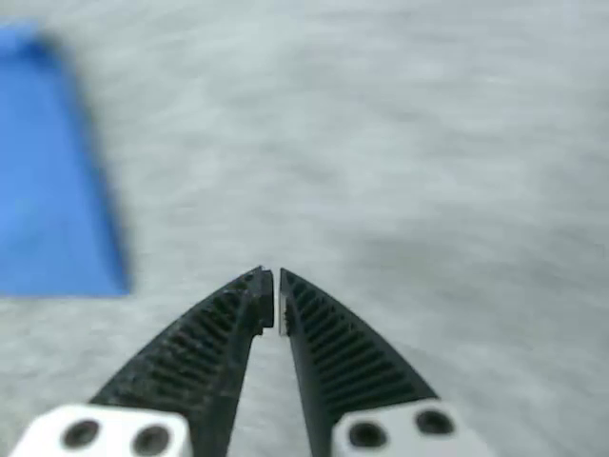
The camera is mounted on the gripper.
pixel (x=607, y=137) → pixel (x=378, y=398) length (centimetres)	13.5
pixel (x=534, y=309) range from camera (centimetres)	16.8
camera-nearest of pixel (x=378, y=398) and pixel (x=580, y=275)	pixel (x=378, y=398)
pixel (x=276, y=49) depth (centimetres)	15.8
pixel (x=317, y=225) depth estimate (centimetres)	16.8
